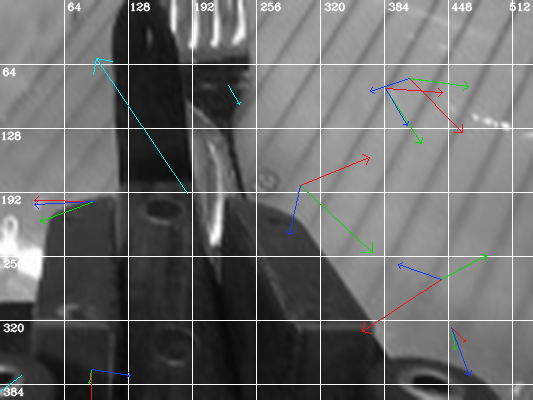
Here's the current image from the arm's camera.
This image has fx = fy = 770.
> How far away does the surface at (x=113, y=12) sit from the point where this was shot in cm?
23 cm
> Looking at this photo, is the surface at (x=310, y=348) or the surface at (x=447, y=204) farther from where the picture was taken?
The surface at (x=447, y=204)
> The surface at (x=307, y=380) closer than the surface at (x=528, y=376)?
Yes
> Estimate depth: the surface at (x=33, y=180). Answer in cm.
20 cm
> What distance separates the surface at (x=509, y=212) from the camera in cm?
21 cm
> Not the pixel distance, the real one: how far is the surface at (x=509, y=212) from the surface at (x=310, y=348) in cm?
14 cm
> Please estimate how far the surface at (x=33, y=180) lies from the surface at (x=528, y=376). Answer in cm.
13 cm
